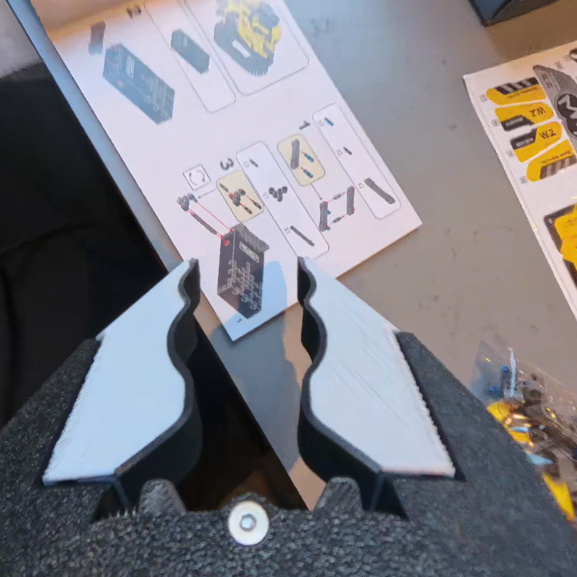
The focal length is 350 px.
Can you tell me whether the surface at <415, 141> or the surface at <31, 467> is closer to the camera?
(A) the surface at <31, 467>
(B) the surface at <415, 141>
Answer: A
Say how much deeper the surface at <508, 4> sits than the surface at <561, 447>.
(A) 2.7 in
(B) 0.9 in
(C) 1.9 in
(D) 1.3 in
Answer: C
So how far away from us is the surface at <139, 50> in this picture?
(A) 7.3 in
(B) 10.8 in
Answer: A
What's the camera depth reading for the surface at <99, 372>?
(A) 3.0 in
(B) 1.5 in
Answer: A
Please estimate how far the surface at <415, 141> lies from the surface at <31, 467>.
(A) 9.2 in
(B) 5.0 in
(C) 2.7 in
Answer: A
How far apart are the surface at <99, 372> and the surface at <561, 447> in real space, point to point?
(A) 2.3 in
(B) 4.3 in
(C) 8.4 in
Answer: C
